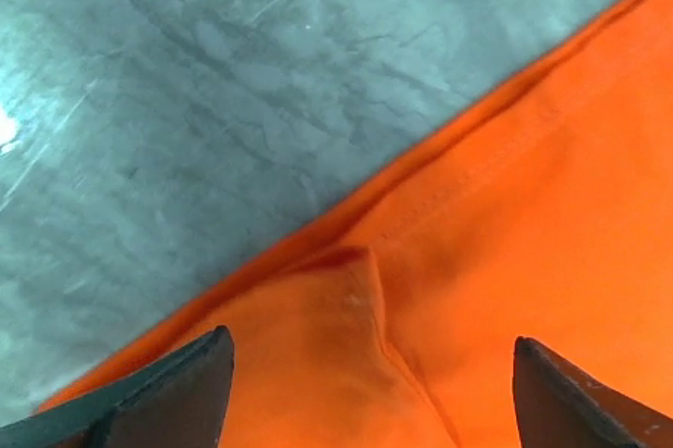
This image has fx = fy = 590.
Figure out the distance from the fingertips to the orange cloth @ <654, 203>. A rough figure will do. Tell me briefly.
Close to 13 centimetres.
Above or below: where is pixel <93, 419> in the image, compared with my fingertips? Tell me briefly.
Pixel <93, 419> appears below the fingertips in the image.
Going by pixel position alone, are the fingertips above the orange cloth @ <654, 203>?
No.
